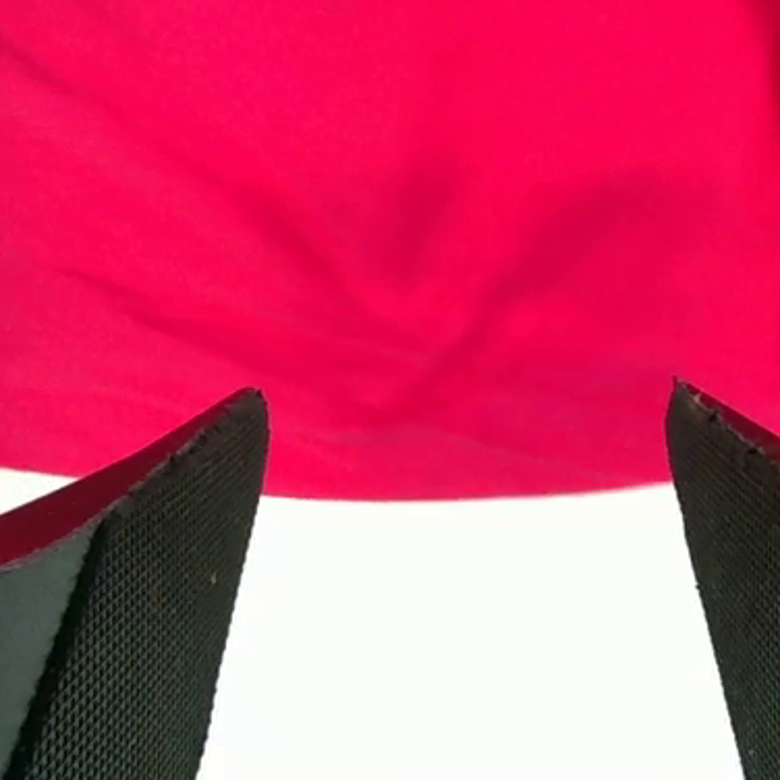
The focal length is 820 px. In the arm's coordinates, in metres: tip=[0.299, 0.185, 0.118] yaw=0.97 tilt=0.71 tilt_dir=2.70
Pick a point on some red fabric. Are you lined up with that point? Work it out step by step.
Red fabric: pixel (451, 115)
Where the gripper would land, going straight down: (517, 291)
Gap right in the image ≈ -0.020 m
Gap up in the image ≈ 0.054 m
Image right, in the arm's axes = (cos(yaw), sin(yaw)) = (cos(0.97), sin(0.97)) = (0.565, 0.825)
Image up, in the arm's axes = (-sin(yaw), cos(yaw)) = (-0.825, 0.565)
Move = gap right · image right + gap up · image up = -0.020 · (0.565, 0.825) + 0.054 · (-0.825, 0.565) = (-0.056, 0.014) m
Target = tip + move = (0.299, 0.185) + (-0.056, 0.014) = (0.243, 0.199) m
Distance to move = √((-0.056)² + 0.014²) = 0.058 m
Lined up (within 0.02 m)? 0.058 ≥ 0.02, so no
